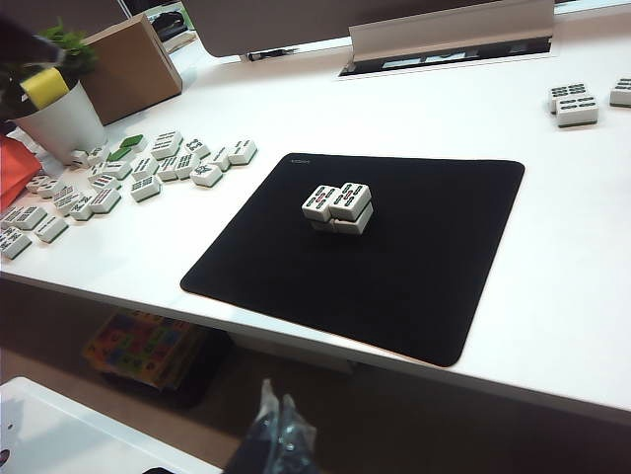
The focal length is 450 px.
The plant pot at column 59, row 113 — depth, in cm? Round it. Answer: 91 cm.
Depth reading at pixel column 159, row 261, in cm? Round it. Answer: 63 cm.
From the camera, how far is pixel column 284, row 143, in cm? Round it. Answer: 76 cm.
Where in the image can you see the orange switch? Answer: Not found.
